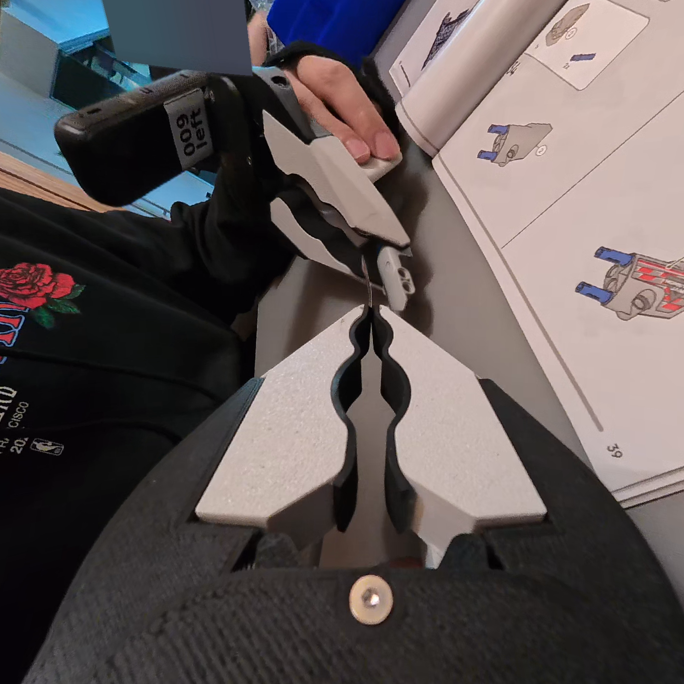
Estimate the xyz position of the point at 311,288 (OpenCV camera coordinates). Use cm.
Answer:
(-2.3, -4.5, 31.3)

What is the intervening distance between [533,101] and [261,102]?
131 millimetres

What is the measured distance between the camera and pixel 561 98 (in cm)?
14.5

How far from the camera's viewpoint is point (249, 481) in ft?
0.234

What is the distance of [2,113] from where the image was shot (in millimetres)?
3750

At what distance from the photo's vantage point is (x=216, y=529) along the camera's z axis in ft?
0.209

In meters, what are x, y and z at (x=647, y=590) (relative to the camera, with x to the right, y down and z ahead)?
(0.045, 0.036, 0.051)

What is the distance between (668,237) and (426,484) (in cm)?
9.8

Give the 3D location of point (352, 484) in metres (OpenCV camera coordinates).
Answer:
(0.003, 0.030, 0.078)

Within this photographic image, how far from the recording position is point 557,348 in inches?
4.46

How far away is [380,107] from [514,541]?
0.808ft

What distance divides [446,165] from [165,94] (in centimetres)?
16.0

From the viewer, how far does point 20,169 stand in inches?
32.14

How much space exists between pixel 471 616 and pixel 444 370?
0.187 ft

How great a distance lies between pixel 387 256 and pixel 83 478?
0.795ft

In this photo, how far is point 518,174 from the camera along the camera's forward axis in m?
0.153

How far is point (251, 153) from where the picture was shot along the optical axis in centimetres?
21.7

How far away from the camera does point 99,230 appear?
0.386m
